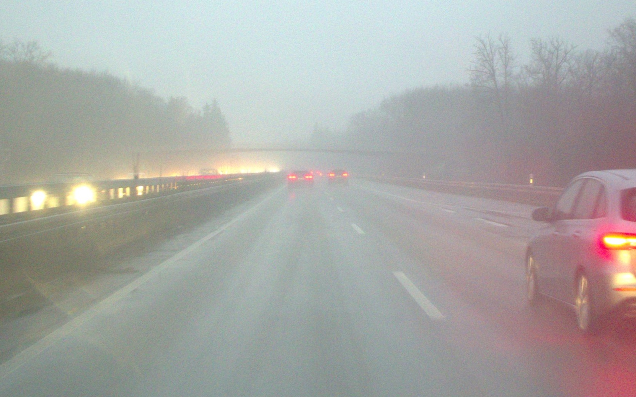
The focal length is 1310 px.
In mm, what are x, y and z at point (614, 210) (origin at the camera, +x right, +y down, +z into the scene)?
(2296, 90, 10140)

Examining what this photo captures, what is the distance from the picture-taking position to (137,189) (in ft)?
106

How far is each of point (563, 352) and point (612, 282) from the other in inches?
39.6

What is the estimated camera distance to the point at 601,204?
33.7 feet

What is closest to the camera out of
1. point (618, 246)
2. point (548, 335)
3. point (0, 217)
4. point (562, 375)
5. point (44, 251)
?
point (562, 375)

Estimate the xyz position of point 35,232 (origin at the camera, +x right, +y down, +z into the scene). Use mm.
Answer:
(-3760, 448, 17467)

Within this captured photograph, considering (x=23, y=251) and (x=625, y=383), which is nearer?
(x=625, y=383)

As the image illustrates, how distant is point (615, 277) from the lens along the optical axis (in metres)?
10.2

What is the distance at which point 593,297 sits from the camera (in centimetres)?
1029

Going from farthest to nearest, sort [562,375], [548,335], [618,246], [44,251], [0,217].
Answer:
[0,217] > [44,251] > [548,335] > [618,246] > [562,375]

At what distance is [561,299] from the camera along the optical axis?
13441 mm

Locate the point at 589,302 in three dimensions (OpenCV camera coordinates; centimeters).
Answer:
(215, 82, 1040)

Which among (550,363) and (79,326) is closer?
(550,363)

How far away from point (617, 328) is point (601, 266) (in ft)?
2.76

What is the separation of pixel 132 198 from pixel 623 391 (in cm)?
2275

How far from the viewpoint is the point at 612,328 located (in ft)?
36.4

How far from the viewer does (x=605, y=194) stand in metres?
10.2

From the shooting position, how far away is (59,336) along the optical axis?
11960mm

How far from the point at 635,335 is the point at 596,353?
64 cm

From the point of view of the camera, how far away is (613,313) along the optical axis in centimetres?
1074

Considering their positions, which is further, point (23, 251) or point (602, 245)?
point (23, 251)

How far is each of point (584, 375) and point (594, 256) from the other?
991 mm

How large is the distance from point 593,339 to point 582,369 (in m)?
0.34
